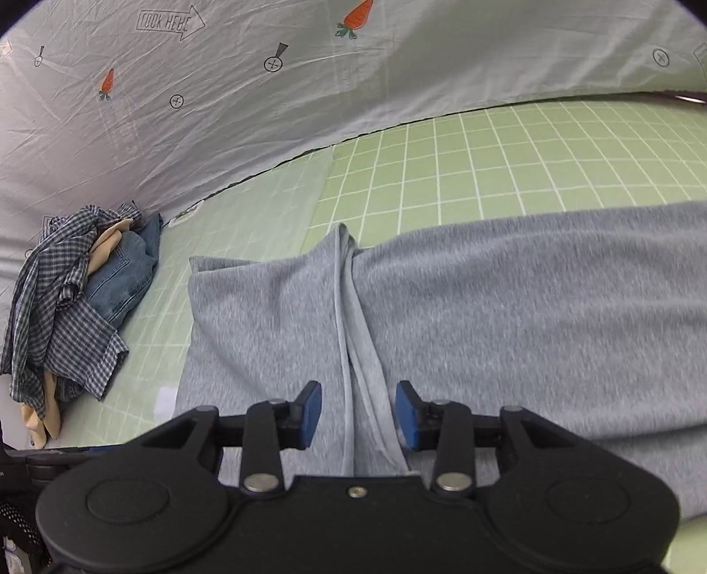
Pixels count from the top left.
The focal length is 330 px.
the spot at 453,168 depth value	324 millimeters
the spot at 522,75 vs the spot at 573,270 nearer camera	the spot at 573,270
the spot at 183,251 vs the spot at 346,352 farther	the spot at 183,251
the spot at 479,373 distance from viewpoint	189 millimeters
